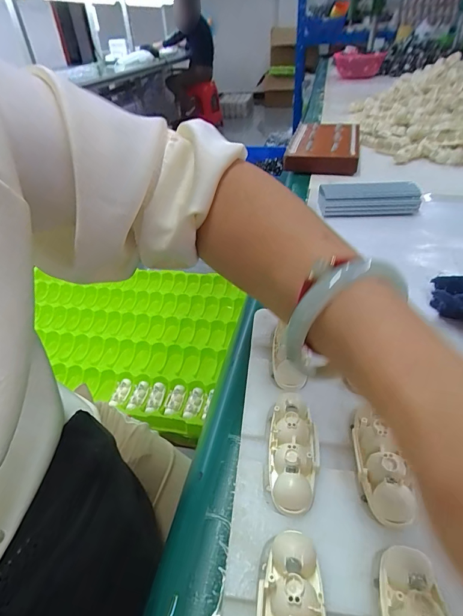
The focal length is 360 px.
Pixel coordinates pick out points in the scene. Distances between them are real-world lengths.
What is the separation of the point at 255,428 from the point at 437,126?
686 mm

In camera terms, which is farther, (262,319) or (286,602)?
(262,319)

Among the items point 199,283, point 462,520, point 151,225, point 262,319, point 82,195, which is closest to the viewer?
point 462,520

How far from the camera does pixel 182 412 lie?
1.822 feet

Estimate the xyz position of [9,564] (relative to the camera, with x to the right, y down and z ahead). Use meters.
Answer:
(-0.124, 0.143, 0.200)

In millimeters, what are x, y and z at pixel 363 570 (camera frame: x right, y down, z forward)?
(56, 112, 153)

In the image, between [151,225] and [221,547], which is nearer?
[221,547]

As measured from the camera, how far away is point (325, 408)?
0.21 meters

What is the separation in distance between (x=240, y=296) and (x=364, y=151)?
0.37 metres

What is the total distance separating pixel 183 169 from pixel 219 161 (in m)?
0.02

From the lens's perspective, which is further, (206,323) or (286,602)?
(206,323)

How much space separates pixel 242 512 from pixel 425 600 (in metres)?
0.08

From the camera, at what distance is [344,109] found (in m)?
1.05

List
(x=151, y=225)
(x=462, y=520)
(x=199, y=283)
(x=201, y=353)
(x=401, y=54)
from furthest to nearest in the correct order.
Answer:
1. (x=401, y=54)
2. (x=199, y=283)
3. (x=201, y=353)
4. (x=151, y=225)
5. (x=462, y=520)

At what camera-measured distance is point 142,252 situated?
240 mm

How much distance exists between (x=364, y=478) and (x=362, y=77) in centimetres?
182.7

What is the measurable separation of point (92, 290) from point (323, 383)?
716 mm

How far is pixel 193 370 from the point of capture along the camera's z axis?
659mm

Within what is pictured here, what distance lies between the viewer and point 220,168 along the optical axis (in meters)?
0.21

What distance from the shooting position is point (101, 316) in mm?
759

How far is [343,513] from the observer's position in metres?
0.17

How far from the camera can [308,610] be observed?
0.13 metres

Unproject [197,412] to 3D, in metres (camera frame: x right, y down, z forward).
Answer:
(-0.052, 0.162, 0.555)
